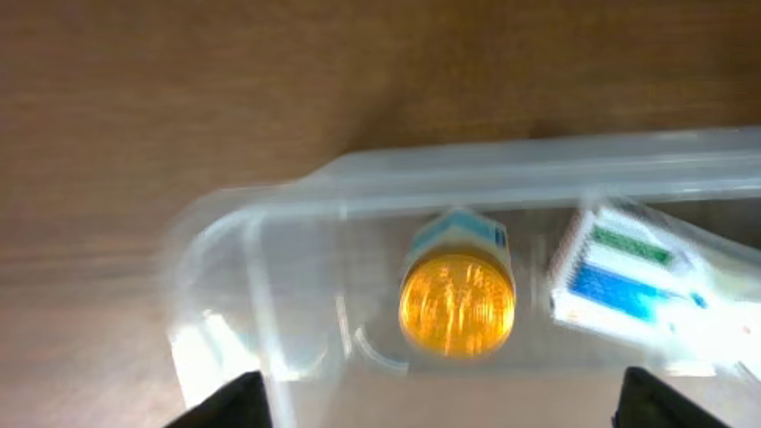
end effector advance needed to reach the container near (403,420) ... 11.6 cm.
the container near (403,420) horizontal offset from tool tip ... 2.2 cm left.
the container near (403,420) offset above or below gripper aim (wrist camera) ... 13.6 cm down.
